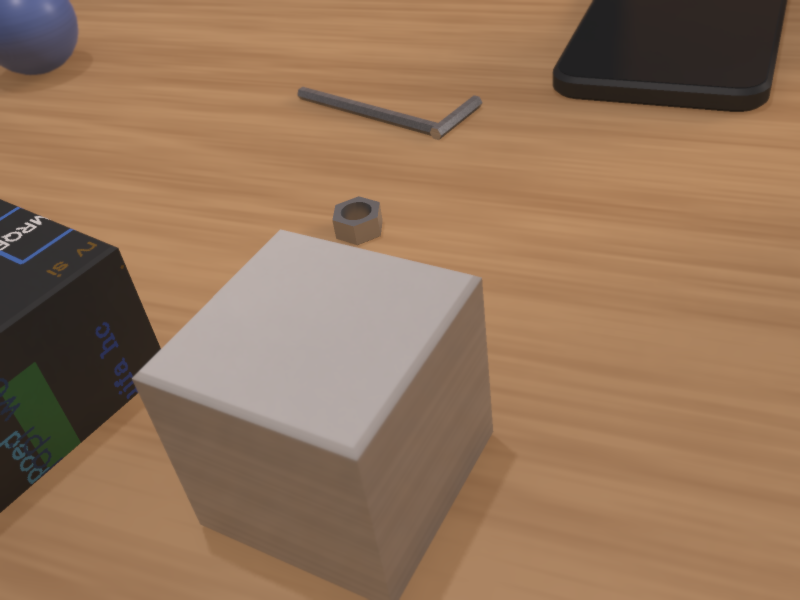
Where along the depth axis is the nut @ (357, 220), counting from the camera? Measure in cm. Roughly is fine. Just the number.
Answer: 23
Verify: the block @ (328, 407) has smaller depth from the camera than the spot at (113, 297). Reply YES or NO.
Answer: YES.
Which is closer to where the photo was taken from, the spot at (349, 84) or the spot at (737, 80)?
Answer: spot at (737, 80)
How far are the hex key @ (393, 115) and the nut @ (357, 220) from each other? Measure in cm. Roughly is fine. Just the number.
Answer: 6
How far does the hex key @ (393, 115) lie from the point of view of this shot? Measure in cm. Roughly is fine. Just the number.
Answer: 28
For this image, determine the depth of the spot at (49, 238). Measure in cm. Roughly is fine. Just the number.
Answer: 19
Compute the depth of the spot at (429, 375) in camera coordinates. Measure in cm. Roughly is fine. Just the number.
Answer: 14
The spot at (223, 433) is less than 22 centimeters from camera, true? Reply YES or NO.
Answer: YES.
